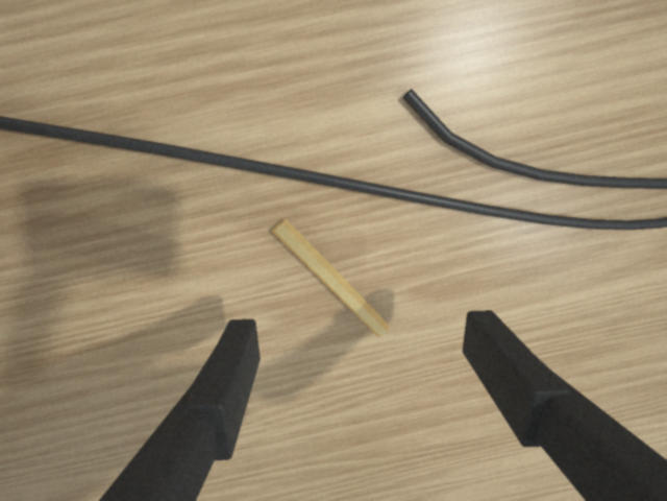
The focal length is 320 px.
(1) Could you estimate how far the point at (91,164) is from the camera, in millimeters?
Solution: 126 mm
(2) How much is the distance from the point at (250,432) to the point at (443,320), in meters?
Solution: 0.120 m
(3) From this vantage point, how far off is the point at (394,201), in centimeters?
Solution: 13.8 cm
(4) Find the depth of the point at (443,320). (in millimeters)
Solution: 160 mm
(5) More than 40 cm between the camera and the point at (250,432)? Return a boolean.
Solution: False
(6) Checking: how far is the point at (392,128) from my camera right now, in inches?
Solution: 5.0 in
